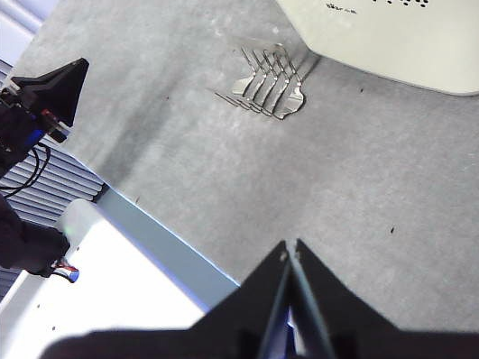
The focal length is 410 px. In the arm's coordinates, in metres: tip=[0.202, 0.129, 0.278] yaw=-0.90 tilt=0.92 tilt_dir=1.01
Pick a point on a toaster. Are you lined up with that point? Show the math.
Toaster: pixel (447, 24)
Going straight down, the gripper lands at: (415, 344)
Offset right in the picture: about 0.069 m
Offset up in the picture: about 0.209 m
Picture right, in the arm's axes = (cos(yaw), sin(yaw)) = (cos(-0.90), sin(-0.90)) = (0.622, -0.783)
Picture up, in the arm's axes = (-sin(yaw), cos(yaw)) = (0.783, 0.622)
Move = offset right * picture right + offset up * picture up = 0.069 * (0.622, -0.783) + 0.209 * (0.783, 0.622) = (0.207, 0.076) m
New position = tip + move = (0.202, 0.129) + (0.207, 0.076) = (0.409, 0.205) m
Length of the move = sqrt(0.207^2 + 0.076^2) = 0.221 m
Lined up (within 0.02 m)? 0.221 >= 0.02, so no
